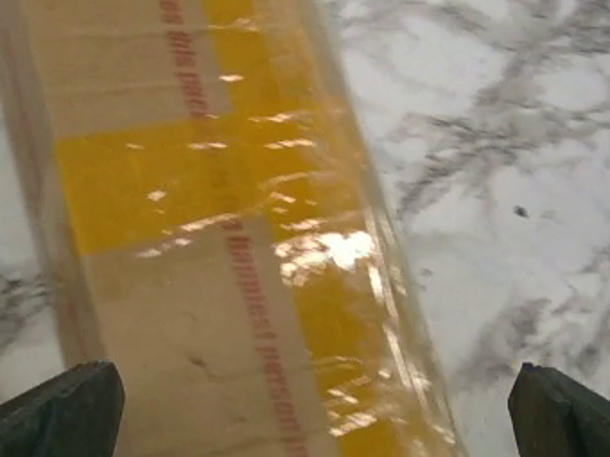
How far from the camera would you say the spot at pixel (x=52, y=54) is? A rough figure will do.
27 cm
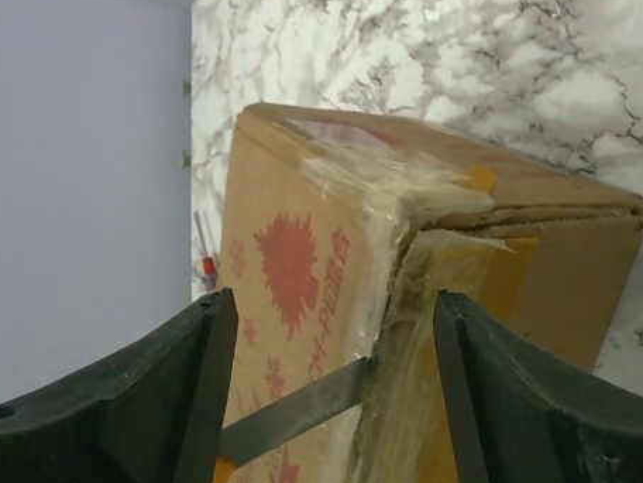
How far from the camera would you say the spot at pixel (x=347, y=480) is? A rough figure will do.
18 cm
